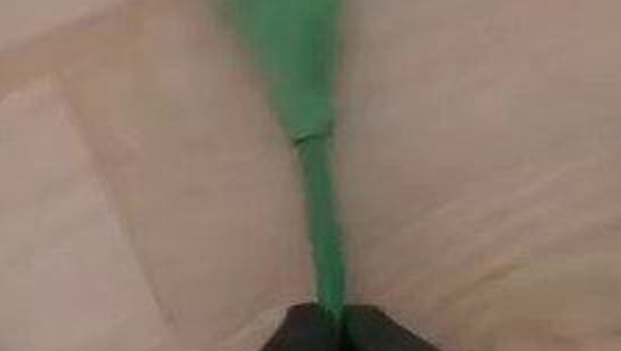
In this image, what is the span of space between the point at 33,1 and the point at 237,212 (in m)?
0.048

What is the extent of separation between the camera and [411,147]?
0.113 meters

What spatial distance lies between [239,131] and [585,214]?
53 mm

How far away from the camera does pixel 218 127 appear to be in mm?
114

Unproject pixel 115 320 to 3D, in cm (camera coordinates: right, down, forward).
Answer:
(-3.0, 2.2, 11.1)

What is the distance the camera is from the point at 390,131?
114mm

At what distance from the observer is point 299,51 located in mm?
113

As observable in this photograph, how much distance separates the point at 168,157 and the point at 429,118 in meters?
0.040

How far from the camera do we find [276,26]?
114 mm

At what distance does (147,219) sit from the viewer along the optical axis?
4.44 inches

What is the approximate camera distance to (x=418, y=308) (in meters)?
0.110

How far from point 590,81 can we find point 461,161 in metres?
0.022

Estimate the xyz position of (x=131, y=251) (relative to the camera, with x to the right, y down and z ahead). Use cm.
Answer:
(-2.8, 1.2, 11.2)

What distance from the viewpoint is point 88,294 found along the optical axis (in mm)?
111

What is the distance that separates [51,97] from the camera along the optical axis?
0.116 m

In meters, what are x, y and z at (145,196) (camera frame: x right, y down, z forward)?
(-0.026, 0.003, 0.113)

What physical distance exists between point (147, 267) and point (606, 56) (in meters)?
0.076

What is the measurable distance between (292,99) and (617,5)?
0.166 ft
